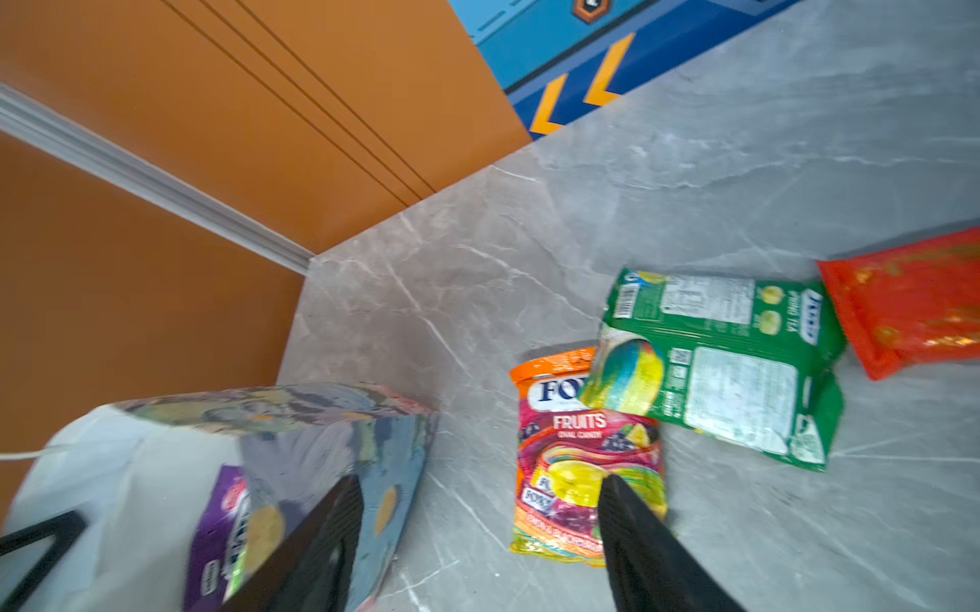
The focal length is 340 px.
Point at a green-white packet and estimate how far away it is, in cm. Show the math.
Location: (716, 355)
Endpoints: (703, 432), (745, 279)
Size in pixels = √((745 - 703)² + (432 - 279)²) = 159 px
True size ≈ 12.1 cm
Distance = focal length · true size / size in pixels = 340 · 12.1 / 159 = 25.9 cm
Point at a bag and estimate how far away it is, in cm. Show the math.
Location: (577, 444)
Endpoints: (518, 457), (661, 457)
Size in pixels = 661 - 518 = 143 px
True size ≈ 11.9 cm
Distance = focal length · true size / size in pixels = 340 · 11.9 / 143 = 28.3 cm
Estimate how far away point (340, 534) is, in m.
0.08
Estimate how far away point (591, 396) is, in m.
0.30
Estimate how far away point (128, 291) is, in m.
0.59
